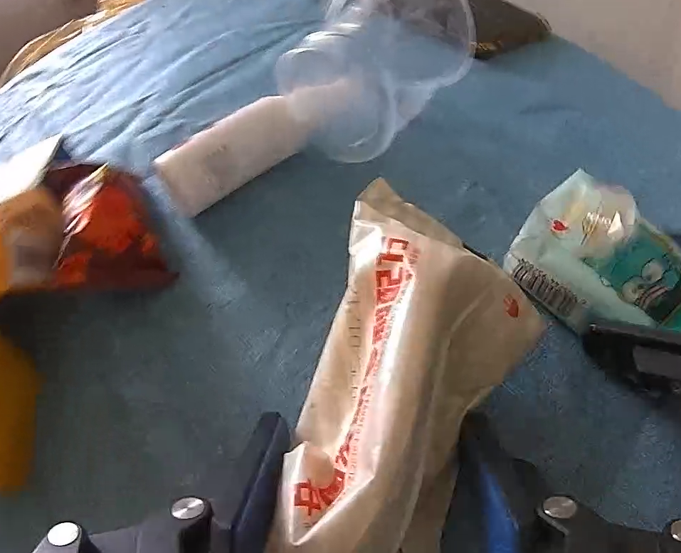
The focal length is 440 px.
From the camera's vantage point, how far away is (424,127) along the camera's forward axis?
18.7 cm

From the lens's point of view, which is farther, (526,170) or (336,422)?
(526,170)

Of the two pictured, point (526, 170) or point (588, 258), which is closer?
point (588, 258)

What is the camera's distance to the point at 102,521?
109 millimetres

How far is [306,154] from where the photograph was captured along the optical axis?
184 mm

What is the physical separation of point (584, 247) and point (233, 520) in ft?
0.419

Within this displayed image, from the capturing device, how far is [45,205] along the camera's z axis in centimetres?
13.7

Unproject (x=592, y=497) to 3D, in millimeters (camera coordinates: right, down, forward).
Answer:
(72, 63, 99)

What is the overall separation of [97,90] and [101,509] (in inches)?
10.27

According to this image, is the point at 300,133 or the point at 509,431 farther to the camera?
the point at 300,133

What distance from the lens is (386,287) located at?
0.106 m

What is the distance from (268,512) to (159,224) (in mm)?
129

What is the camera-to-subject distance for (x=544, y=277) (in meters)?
0.131

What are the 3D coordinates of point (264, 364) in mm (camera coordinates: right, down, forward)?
(-24, 27, 134)

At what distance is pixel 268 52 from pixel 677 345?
0.833 feet

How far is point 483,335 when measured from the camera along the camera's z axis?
0.348 ft

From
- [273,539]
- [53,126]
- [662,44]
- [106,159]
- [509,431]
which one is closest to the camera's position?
[273,539]

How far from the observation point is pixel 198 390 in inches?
5.17

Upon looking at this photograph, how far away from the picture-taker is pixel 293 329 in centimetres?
14.0

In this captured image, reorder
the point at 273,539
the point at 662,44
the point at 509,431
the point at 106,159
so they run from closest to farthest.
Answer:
the point at 273,539, the point at 509,431, the point at 106,159, the point at 662,44

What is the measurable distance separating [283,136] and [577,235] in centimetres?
11.2

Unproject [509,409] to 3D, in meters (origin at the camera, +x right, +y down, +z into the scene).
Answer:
(0.050, 0.039, 0.118)

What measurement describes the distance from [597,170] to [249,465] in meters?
0.179
